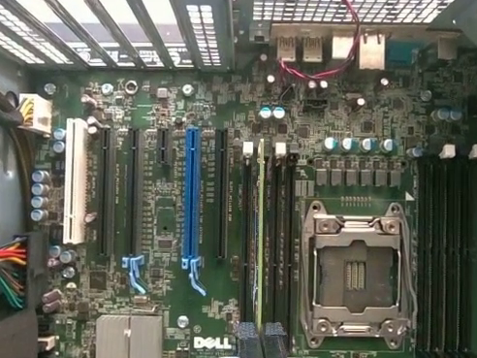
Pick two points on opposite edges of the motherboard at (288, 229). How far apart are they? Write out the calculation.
Real size ~ 30.5 cm
Edges: (45, 229), (474, 230)
Size in pixels = sqrt((474 - 45)**2 + (230 - 229)**2) = 429 px
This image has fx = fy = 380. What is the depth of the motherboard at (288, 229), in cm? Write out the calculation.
Distance = focal length * real size / size in pixels = 380 * 30.5 / 429 = 27.0 cm
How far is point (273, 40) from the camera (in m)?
0.26
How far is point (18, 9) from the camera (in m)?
0.19
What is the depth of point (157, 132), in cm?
26.9
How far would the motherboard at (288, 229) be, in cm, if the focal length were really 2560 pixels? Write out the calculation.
Distance = focal length * real size / size in pixels = 2560 * 30.5 / 429 = 182.0 cm
